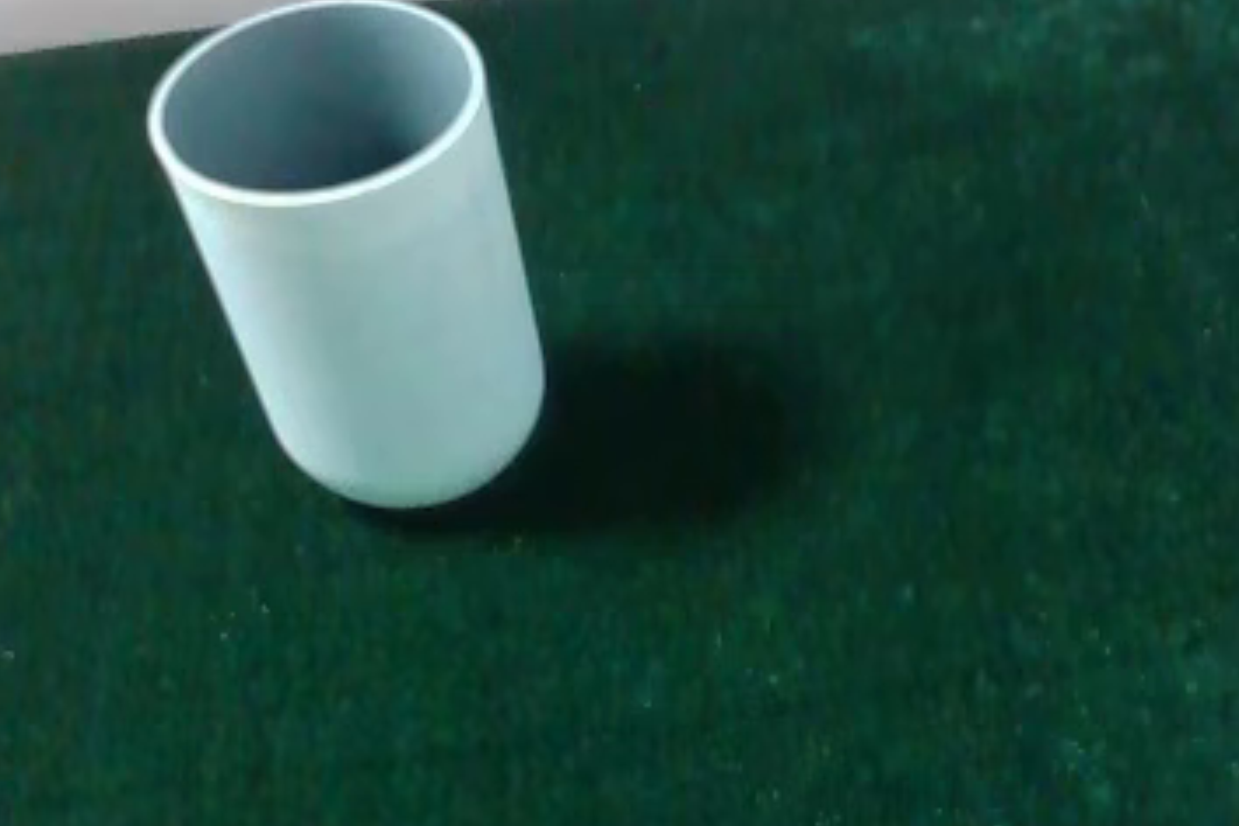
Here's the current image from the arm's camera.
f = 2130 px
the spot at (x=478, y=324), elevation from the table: 5.0 centimetres.
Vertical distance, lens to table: 38.1 centimetres.
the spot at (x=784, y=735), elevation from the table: 0.0 centimetres.
